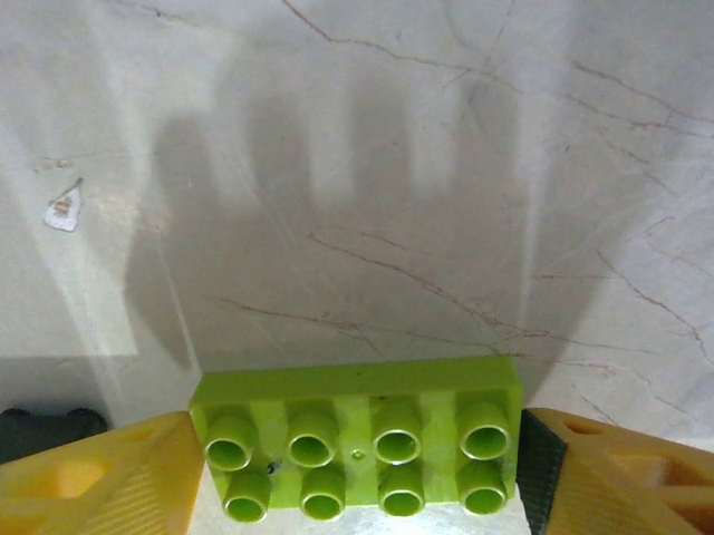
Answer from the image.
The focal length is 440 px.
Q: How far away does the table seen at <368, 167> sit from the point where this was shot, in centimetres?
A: 7
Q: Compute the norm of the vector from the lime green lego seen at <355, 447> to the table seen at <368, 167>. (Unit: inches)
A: 2
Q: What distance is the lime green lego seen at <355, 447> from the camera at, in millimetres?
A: 86
